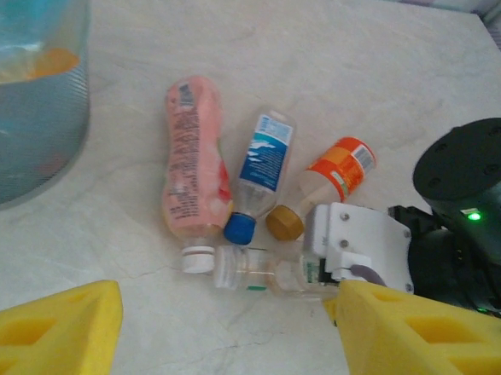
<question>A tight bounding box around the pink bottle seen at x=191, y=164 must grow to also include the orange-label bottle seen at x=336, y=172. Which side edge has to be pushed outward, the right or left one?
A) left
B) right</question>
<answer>B</answer>
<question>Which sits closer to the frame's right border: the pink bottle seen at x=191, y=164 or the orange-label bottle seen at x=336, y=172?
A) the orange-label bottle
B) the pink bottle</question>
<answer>A</answer>
